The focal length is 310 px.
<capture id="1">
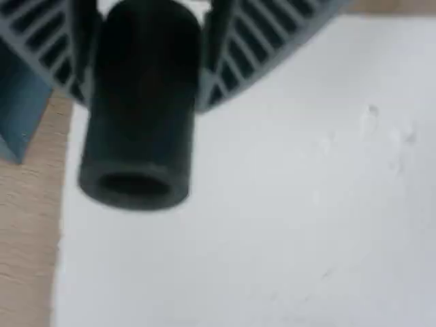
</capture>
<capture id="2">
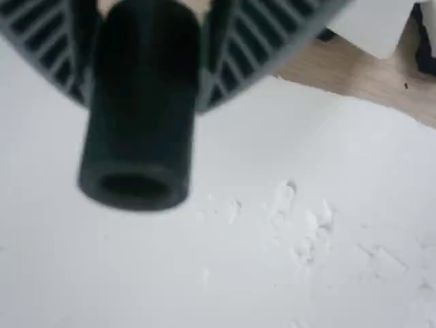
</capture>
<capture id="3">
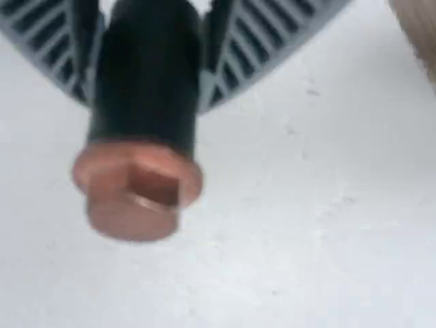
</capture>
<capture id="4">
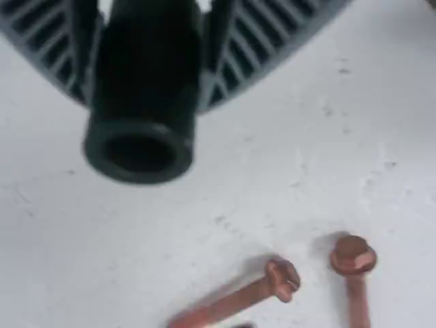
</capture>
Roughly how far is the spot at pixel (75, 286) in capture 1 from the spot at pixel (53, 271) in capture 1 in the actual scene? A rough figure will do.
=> roughly 2 centimeters
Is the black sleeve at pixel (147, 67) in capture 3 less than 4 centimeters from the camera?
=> no
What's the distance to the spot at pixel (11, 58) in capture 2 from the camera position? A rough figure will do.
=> roughly 22 centimeters
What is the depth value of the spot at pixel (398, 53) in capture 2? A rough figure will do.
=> roughly 25 centimeters
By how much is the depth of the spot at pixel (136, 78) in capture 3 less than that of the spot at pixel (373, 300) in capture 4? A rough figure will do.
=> 10 centimeters
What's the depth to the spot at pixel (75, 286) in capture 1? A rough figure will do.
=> roughly 25 centimeters
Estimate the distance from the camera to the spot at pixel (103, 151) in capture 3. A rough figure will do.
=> roughly 9 centimeters
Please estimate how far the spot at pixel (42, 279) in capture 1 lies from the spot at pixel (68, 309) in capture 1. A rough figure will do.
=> roughly 3 centimeters
